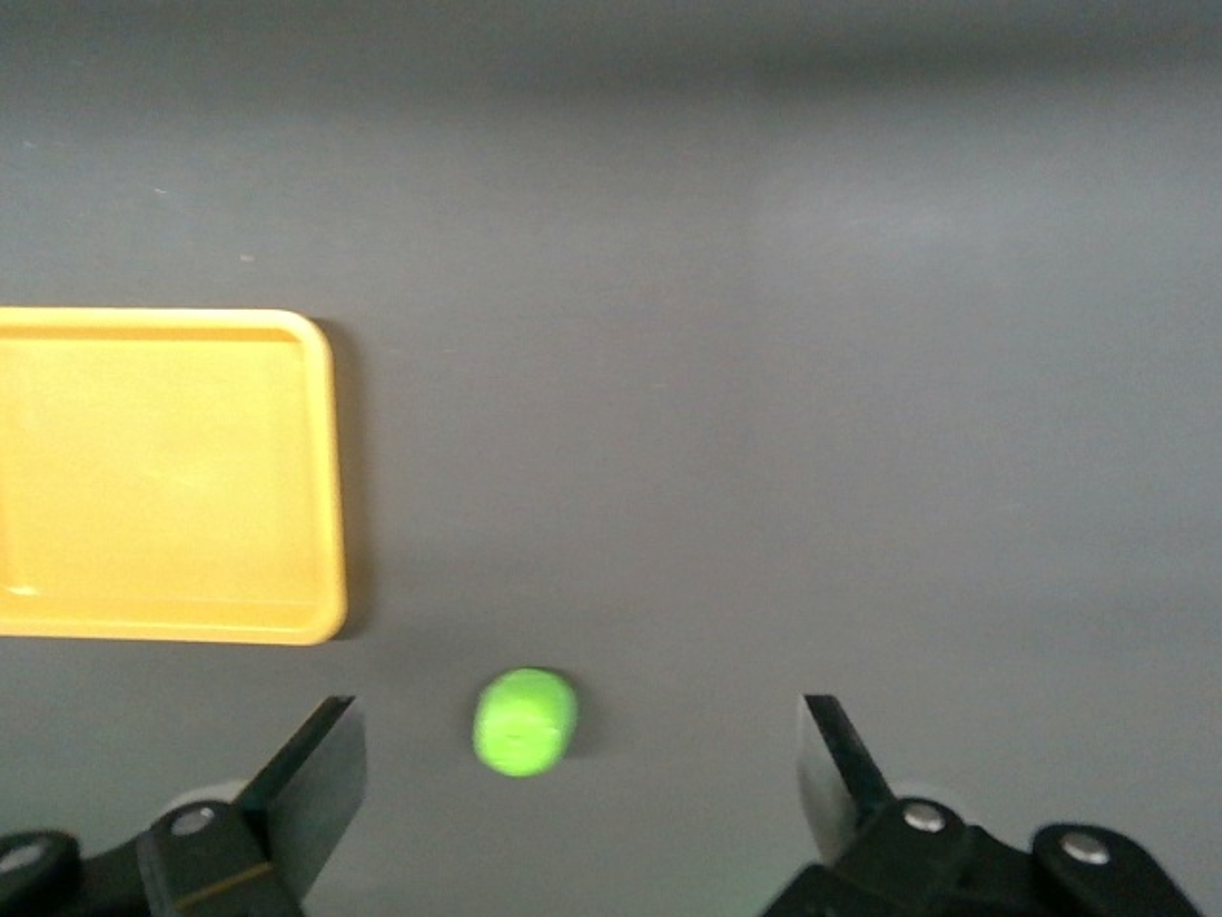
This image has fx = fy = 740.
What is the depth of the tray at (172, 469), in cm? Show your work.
Physical size: about 26.6 cm
Opposite edges: (172, 310), (172, 639)
Size in pixels = 639 - 310 = 329 px
Distance from the camera = focal length * physical size / size in pixels = 740 * 26.6 / 329 = 59.8 cm
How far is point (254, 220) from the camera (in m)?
0.564
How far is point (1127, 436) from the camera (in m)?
0.559
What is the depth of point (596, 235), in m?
0.554
